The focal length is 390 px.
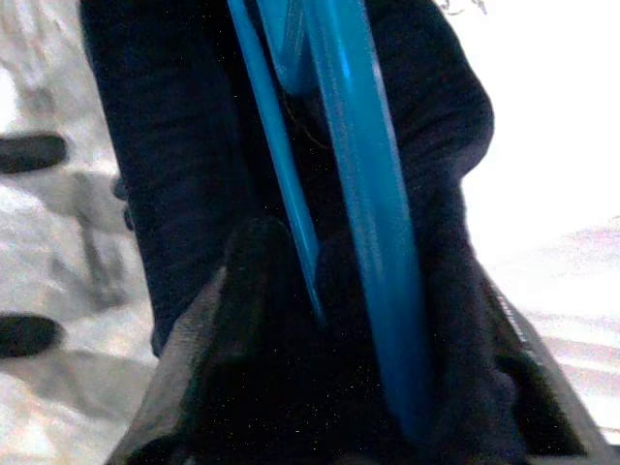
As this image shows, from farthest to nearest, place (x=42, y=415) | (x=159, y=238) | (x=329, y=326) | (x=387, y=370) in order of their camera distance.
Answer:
(x=42, y=415)
(x=159, y=238)
(x=329, y=326)
(x=387, y=370)

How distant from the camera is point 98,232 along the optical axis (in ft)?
2.283

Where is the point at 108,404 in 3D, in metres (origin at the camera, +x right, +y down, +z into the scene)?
(-0.335, 0.290, 0.650)

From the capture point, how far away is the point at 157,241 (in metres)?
0.128

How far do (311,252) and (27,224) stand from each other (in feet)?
2.409

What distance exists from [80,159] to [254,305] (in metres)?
0.773

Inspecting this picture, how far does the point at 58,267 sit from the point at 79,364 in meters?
0.165

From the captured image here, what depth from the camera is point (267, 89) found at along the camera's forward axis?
11.7 cm

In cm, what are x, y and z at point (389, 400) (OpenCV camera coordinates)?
(1.2, 2.6, 6.0)

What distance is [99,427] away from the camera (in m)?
0.640

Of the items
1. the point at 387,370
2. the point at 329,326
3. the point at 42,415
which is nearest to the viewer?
the point at 387,370

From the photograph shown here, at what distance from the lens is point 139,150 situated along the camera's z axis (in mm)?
134

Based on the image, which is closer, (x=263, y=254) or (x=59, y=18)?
(x=263, y=254)

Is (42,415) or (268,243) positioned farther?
(42,415)

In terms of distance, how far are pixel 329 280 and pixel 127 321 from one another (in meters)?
0.699

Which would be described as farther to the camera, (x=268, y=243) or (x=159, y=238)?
(x=159, y=238)

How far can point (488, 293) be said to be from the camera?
6.4 centimetres

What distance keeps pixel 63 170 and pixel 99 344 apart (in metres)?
0.312

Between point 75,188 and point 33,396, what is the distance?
34.6cm

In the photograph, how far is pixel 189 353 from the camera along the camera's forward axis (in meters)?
0.063

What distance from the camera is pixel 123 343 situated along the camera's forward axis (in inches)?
26.54

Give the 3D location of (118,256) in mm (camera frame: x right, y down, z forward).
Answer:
(-342, 47, 700)

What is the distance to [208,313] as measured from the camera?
6.8 centimetres
